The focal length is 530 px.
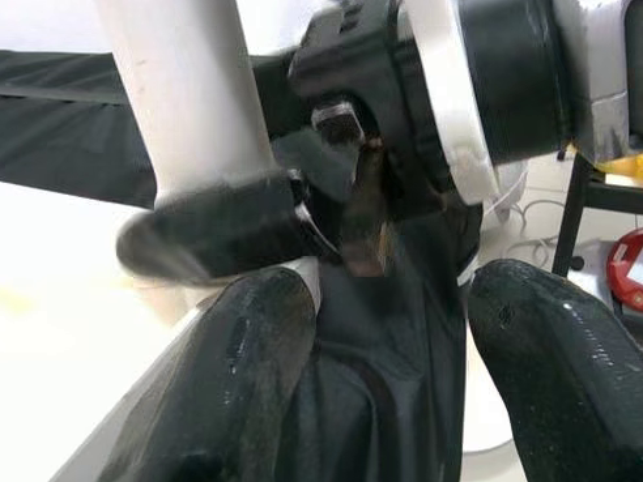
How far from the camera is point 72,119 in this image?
15.17 inches

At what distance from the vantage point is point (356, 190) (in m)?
0.126

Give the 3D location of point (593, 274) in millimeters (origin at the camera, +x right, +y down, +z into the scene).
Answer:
(532, 66, 998)

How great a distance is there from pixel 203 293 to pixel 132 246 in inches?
0.98

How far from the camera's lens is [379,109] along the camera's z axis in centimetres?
12.1

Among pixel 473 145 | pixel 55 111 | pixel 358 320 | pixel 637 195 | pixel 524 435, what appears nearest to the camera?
pixel 524 435

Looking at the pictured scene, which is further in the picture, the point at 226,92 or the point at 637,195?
the point at 637,195

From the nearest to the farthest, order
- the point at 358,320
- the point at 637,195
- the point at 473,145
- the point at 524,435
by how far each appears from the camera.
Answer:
the point at 524,435 → the point at 473,145 → the point at 358,320 → the point at 637,195

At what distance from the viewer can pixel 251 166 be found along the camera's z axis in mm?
147

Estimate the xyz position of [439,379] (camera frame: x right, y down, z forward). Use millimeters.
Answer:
(38, 45, 167)

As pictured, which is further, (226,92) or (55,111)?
(55,111)

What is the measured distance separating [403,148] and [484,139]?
0.76 inches

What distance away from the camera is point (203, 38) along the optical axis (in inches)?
5.54

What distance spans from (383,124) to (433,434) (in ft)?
0.301

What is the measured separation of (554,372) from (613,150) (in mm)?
69

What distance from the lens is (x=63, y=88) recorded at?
43.9 cm

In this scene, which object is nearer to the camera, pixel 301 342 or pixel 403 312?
pixel 301 342

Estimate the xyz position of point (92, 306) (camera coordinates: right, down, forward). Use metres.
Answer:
(-0.071, 0.020, 0.165)

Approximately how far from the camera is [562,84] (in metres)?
0.111

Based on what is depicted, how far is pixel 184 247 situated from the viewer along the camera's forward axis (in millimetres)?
139

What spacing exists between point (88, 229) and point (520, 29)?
0.511 ft

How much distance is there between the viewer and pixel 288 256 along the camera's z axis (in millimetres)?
132

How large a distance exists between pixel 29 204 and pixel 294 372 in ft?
0.524
